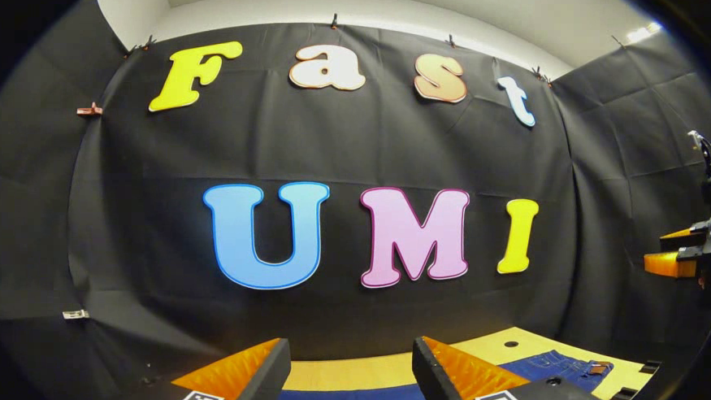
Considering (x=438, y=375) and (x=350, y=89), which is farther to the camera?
(x=350, y=89)

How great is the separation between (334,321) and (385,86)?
840mm

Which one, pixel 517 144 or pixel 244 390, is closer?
pixel 244 390

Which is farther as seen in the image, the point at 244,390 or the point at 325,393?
the point at 325,393

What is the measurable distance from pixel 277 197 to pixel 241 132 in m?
0.236

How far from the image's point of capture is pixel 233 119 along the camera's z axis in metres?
0.662

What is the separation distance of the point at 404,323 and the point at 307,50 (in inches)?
42.02

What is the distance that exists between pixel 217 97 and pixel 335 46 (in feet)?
1.404

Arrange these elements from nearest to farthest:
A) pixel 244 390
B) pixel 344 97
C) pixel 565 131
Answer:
1. pixel 244 390
2. pixel 344 97
3. pixel 565 131

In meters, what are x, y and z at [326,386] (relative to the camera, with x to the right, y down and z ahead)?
(-0.089, 0.610, 0.579)

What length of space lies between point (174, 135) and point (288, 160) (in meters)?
0.376

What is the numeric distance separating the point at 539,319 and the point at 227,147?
1.432 metres

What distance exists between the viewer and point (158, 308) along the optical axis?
0.574 meters

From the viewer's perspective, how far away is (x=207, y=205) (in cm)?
63.9

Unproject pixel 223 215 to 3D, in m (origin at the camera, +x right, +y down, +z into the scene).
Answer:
(-0.356, 0.039, 0.645)

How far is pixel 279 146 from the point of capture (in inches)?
27.00

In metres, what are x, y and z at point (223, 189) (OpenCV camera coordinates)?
(-0.354, -0.040, 0.649)

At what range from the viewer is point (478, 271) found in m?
0.810

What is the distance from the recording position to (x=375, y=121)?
74.7 cm

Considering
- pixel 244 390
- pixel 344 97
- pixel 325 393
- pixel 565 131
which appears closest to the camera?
pixel 244 390

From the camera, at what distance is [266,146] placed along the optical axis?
0.678 meters

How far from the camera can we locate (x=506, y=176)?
83.2cm

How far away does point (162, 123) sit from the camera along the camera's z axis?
61.1 cm
